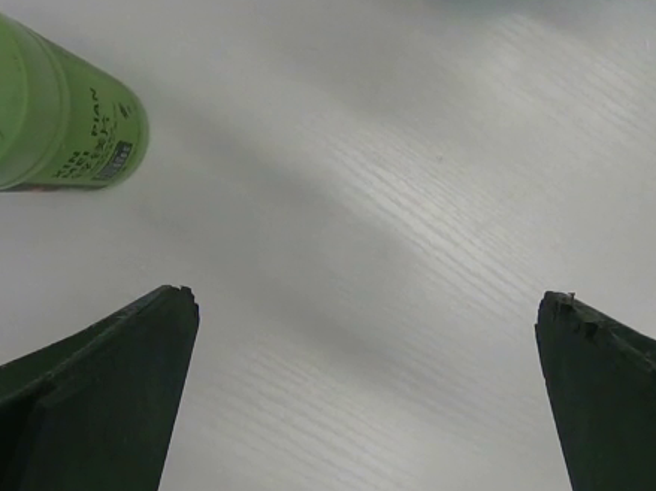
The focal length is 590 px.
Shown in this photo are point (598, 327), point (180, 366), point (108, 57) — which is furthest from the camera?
point (108, 57)

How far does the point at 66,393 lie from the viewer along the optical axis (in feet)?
0.302

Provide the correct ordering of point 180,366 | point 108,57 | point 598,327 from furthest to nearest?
point 108,57
point 180,366
point 598,327

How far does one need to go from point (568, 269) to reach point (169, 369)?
191 millimetres

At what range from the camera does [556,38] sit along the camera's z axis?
0.250m

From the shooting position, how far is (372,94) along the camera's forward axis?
0.821 feet

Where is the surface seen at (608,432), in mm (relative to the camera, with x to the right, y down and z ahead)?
(50, 34, 102)

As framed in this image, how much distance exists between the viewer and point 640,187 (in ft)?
0.842

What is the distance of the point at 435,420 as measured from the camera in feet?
0.865

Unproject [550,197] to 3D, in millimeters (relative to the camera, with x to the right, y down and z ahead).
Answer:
(100, -21, 256)

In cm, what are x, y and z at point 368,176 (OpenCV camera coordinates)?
(1.8, -3.0, 25.3)

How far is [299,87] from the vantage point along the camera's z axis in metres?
0.249

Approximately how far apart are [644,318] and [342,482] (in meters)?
0.158

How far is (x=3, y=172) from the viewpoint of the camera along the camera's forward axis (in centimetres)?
15.4

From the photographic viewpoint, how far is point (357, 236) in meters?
0.255

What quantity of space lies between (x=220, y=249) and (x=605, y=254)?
173 millimetres

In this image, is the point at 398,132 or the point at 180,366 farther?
the point at 398,132

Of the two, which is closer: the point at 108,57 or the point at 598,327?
the point at 598,327

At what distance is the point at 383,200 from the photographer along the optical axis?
0.834 feet

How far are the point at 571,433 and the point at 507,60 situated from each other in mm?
179

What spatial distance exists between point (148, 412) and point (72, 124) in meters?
0.092

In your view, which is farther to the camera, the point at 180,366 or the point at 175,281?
the point at 175,281

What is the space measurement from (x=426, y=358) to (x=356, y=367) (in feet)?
0.104
